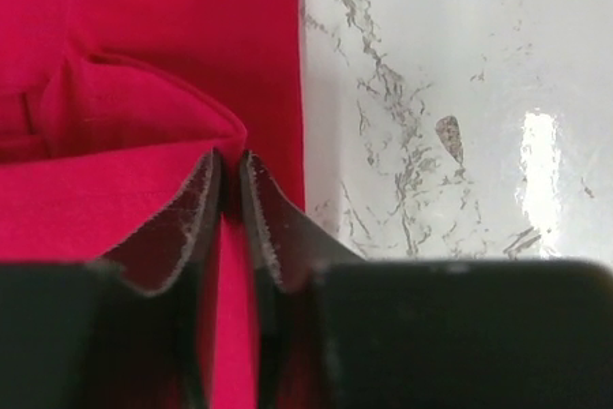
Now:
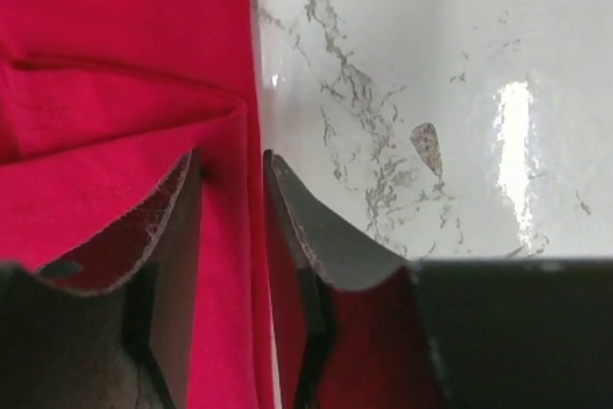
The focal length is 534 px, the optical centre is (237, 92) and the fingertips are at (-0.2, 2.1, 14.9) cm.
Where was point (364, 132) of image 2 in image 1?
[395, 124]
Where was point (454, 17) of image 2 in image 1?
[474, 24]
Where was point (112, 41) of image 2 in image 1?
[179, 41]
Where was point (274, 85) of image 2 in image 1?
[317, 81]
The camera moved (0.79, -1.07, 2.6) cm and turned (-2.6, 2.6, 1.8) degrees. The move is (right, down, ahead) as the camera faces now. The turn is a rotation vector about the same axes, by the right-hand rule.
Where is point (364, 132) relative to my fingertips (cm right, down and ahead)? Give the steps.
In image 1: (395, 124)
Lens distortion: small
With the camera's turn undone = (395, 124) rotated by (2.6, -2.6, -1.8) degrees = (369, 95)
Parallax in y = 95 − 132 = -37 px
Pixels from centre = 95 − 92 = 3 px
Depth = (focal length × move down − pixels from centre × move ahead) / parallax = (534 × (-1.07) − 3 × 2.6) / (-37) = (-571.38 − 7.8) / (-37) = -579.18 / (-37) = 15.7 cm
Right of the camera = (x − centre x) × depth / focal length = (364 − 237) × 15.7 / 534 = 3.7 cm
Down from the camera = (y − centre y) × depth / focal length = (132 − 92) × 15.7 / 534 = 1.2 cm
From the fingertips = (right, down, depth) − fingertips = (3.7, 1.2, 15.7) − (-0.2, 2.1, 14.9) = (3.9, -0.9, 0.8) cm
Is that point where the fingertips would close? maybe
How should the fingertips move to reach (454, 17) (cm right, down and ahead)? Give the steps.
In image 1: (474, 24)
Lens distortion: small
With the camera's turn undone = (474, 24) rotated by (2.6, -2.6, -1.8) degrees = (445, -6)
Parallax in y = -6 − 17 = -23 px
Pixels from centre = -6 − 92 = -98 px
Depth = (focal length × move down − pixels from centre × move ahead) / parallax = (534 × (-1.07) − (-98) × 2.6) / (-23) = (-571.38 − (-254.8)) / (-23) = -316.58 / (-23) = 13.8 cm
Right of the camera = (x − centre x) × depth / focal length = (454 − 237) × 13.8 / 534 = 5.6 cm
Down from the camera = (y − centre y) × depth / focal length = (17 − 92) × 13.8 / 534 = -1.9 cm
From the fingertips = (right, down, depth) − fingertips = (5.6, -1.9, 13.8) − (-0.2, 2.1, 14.9) = (5.8, -4.0, -1.1) cm
Is that point where the fingertips would close? no
